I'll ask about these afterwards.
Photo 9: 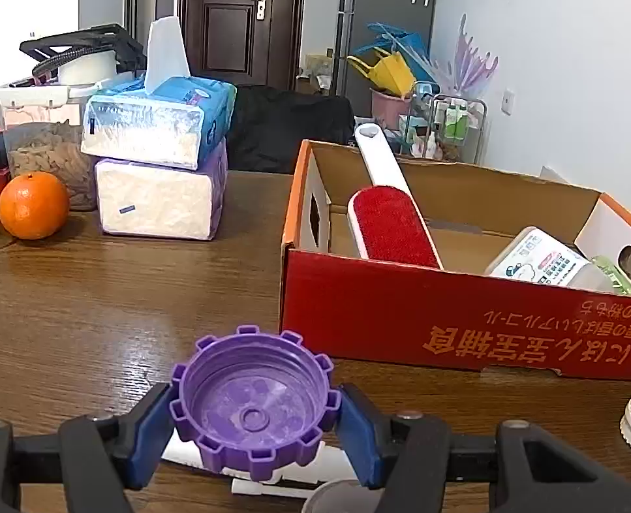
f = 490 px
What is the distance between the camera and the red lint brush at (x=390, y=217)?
35.5 cm.
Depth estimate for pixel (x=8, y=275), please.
32.2 cm.
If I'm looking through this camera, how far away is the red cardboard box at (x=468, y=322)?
27.1 cm.
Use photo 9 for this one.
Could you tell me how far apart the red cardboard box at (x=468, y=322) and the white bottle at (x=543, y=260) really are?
9.6 cm.
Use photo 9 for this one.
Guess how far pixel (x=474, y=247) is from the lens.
45.6 cm.
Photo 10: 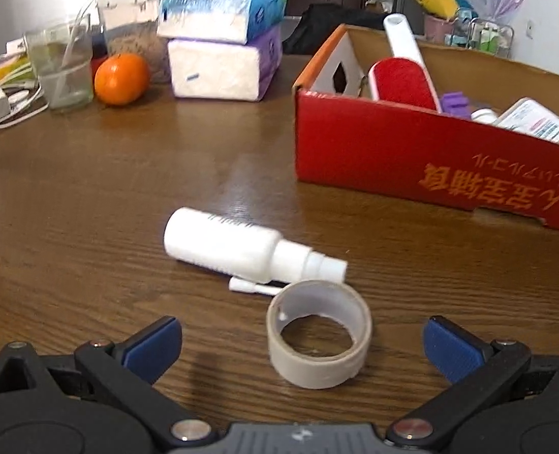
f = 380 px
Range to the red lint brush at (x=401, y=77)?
29.7 cm.
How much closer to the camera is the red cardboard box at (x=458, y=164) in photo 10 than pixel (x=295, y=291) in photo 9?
4.4 cm.
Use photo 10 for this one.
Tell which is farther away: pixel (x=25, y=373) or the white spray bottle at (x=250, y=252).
The white spray bottle at (x=250, y=252).
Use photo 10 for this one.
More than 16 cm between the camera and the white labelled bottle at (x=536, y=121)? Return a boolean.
True
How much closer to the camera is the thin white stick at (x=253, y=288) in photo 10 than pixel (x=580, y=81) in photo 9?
105.2 cm.
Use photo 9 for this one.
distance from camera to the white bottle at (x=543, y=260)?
32.1 cm.
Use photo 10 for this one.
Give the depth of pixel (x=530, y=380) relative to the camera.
7.7 cm.
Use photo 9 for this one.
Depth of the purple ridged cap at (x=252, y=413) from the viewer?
14.3 cm.
